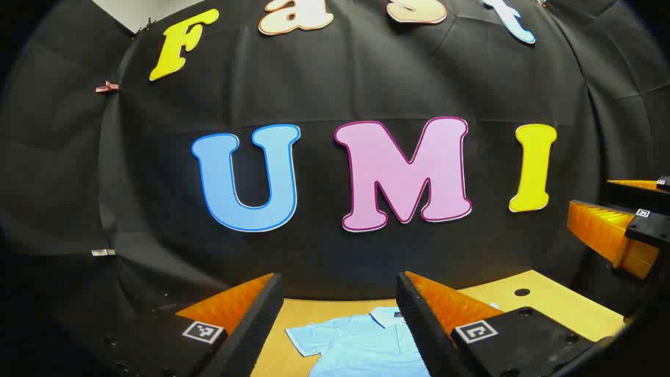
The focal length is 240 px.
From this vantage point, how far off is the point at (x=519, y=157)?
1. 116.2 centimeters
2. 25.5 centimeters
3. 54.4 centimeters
3.
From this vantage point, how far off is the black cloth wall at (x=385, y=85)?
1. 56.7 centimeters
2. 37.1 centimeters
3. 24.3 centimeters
1.
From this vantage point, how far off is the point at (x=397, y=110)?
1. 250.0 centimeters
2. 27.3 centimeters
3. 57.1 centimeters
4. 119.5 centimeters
3.
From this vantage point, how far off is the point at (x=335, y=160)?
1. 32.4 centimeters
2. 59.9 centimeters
2.
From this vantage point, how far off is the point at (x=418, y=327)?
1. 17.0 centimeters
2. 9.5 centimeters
2.
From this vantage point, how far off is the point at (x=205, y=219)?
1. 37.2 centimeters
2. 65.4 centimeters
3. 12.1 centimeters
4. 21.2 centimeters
2.
